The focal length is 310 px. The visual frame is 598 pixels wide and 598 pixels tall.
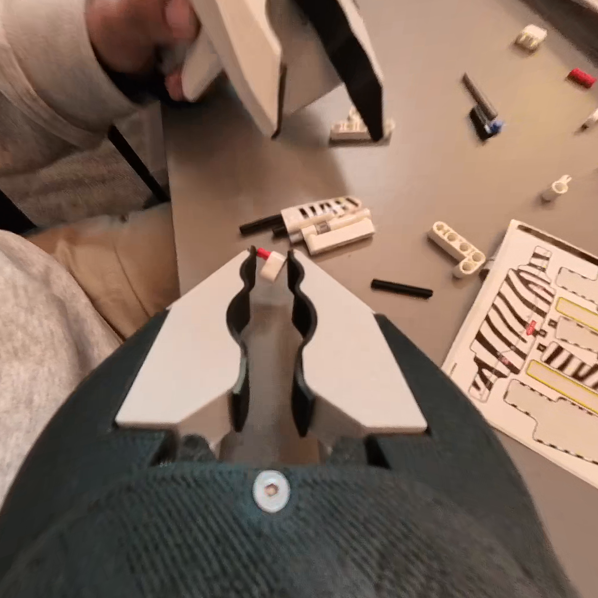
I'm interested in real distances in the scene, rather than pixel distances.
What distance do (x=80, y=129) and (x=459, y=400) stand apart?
29.0 centimetres

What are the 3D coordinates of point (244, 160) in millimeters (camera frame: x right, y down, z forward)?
(-38, -93, 197)

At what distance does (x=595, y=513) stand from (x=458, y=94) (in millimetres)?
236

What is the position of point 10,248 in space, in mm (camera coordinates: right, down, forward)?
(-210, -37, 202)

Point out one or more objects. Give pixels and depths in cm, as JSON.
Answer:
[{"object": "zebra sticker sheet", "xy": [561, 368], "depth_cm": 16.2}, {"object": "red pin", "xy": [263, 254], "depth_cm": 15.3}]

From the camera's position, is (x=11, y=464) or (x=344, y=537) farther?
(x=11, y=464)

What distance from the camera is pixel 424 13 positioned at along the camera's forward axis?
22.6 cm

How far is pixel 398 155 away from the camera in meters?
0.196

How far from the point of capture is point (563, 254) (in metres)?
0.175

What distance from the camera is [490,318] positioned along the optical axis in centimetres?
16.7

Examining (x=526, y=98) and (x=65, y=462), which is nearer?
(x=65, y=462)

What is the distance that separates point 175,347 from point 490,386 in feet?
0.496

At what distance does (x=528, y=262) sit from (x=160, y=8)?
217mm

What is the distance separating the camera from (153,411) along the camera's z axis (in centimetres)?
6.5

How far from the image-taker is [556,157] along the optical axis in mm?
194

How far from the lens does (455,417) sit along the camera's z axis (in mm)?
70

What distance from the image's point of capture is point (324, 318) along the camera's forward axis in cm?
9.3

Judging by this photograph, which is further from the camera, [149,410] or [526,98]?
[526,98]
